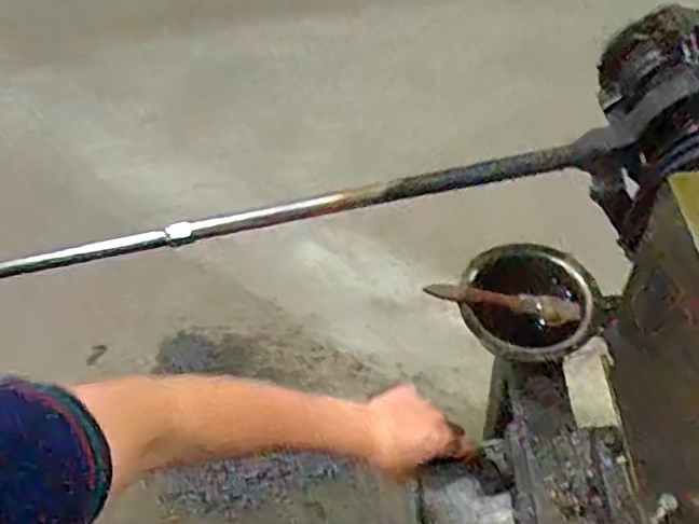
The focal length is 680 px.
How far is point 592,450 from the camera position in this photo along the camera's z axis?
0.61 m

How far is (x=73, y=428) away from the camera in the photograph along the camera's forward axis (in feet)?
1.12

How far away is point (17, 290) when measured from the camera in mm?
615

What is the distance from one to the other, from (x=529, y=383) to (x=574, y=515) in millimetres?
127

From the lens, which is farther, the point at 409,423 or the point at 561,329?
the point at 561,329

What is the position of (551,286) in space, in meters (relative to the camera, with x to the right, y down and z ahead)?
(0.199, 0.024, 0.665)

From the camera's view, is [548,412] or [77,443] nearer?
[77,443]

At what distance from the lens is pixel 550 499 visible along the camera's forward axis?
0.61 meters

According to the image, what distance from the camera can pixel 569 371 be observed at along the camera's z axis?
2.144 ft

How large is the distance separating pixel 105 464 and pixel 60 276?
29.8 cm

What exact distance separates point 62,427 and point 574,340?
472 millimetres

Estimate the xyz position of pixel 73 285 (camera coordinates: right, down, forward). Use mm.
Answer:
(-251, 21, 616)

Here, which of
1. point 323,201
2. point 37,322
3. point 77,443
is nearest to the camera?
point 77,443

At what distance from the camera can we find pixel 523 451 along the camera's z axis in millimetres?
670

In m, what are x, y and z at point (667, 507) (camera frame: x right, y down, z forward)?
(0.199, 0.153, 0.424)

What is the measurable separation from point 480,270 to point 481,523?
0.24 meters

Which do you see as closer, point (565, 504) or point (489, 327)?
point (565, 504)

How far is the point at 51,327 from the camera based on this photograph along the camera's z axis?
0.67 m

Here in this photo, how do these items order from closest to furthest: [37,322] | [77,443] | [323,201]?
[77,443] < [323,201] < [37,322]

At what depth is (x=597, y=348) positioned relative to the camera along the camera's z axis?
641 millimetres

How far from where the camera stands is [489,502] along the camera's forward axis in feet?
2.14

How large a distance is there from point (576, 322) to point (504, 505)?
0.616ft

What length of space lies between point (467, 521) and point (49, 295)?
0.45m
